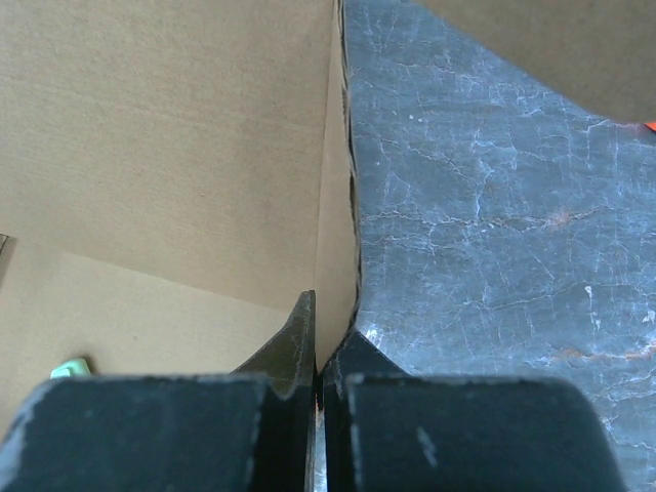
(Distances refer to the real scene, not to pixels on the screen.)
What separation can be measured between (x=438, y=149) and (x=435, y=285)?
103mm

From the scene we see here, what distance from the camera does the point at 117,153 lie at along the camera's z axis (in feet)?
0.992

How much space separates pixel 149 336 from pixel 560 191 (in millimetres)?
325

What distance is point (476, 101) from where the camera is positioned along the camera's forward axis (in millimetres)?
307

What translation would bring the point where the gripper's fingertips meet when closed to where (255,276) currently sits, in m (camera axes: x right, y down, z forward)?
(-0.051, 0.001, 0.153)

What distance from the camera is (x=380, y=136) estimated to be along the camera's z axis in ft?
1.003

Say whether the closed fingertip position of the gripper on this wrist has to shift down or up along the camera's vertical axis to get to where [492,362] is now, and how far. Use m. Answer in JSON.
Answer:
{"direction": "down", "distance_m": 0.063}

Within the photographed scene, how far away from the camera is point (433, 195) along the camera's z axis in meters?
0.302

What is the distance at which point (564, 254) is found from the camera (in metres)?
0.296

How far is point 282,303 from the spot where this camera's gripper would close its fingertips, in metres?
0.155

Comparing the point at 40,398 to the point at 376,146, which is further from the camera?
the point at 376,146

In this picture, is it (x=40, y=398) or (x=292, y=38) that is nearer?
(x=40, y=398)

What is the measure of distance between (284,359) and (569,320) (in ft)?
0.920

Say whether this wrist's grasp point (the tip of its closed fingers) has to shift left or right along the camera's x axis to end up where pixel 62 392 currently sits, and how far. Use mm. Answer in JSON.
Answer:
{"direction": "left", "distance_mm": 20}

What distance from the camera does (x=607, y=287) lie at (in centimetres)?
29.4

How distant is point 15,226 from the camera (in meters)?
0.304

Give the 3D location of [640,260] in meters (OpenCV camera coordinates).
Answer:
(0.234, 0.010, 0.295)

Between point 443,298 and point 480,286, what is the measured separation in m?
0.029

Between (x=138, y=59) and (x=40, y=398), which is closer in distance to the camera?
(x=40, y=398)

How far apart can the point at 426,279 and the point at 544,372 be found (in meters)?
0.109

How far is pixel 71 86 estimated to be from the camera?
299mm

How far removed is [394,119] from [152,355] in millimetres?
252

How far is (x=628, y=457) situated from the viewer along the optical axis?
0.284 meters

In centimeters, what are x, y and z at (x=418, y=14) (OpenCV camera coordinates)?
(7.3, -18.3, 31.3)

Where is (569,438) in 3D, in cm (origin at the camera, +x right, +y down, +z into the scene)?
(1.9, 1.5, 3.1)
